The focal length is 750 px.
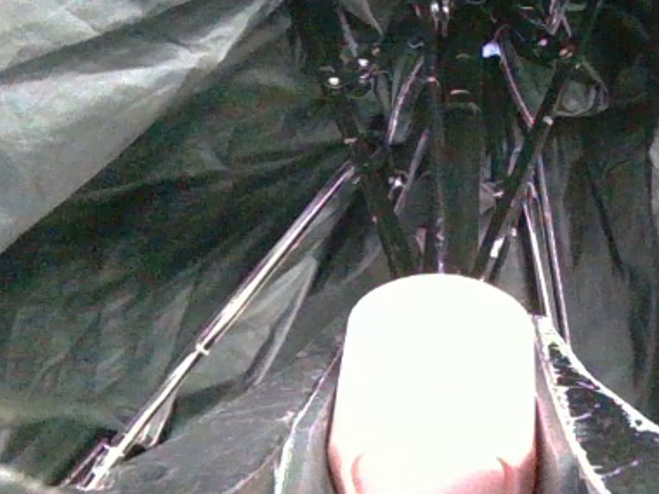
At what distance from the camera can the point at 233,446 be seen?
72 millimetres

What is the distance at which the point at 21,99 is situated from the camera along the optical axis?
0.605 feet

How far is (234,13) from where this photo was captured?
0.183m

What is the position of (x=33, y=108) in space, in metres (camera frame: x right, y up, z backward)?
(-0.065, 0.032, -0.184)

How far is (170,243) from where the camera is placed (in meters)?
0.233

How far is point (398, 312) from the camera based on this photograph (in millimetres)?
102

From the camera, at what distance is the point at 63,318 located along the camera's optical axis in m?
0.237

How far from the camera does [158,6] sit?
0.183m

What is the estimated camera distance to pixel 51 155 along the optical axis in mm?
186

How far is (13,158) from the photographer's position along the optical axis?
7.29 inches

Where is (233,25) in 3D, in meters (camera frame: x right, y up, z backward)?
(-0.022, 0.053, -0.183)

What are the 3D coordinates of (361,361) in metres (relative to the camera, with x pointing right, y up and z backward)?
(0.004, -0.014, -0.097)
